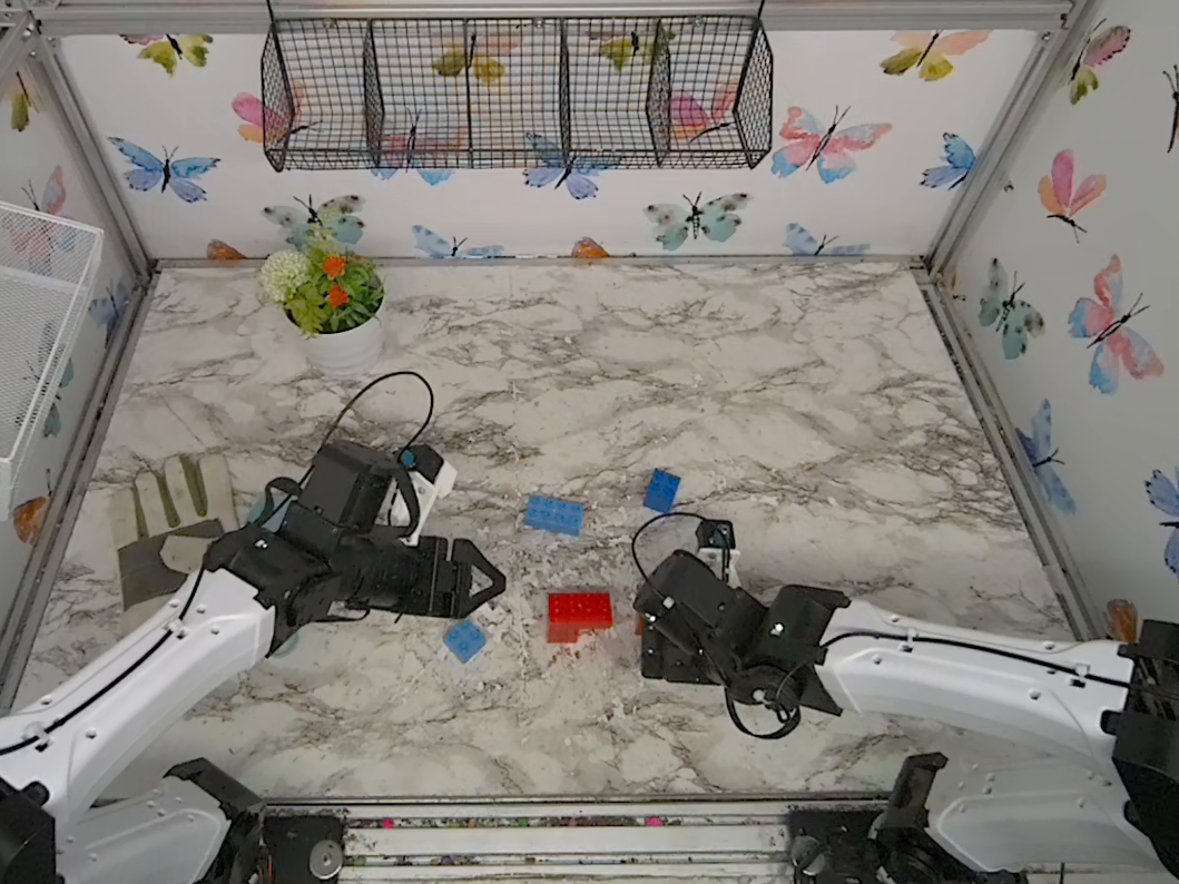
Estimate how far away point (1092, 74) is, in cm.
95.1
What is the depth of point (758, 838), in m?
0.77
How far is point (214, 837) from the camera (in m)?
0.62
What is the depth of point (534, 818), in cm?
78.8
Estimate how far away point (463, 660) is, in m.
0.87
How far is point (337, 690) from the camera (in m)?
0.85
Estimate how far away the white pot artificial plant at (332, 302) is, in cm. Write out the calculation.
Opposite edges: (291, 329), (373, 274)
Real span: about 11.5 cm
Apparent span = sqrt((373 - 291)^2 + (329 - 274)^2) = 99 px
Focal length: about 840 px
Distance from the camera = focal length * real span / apparent span = 840 * 11.5 / 99 = 97.6 cm
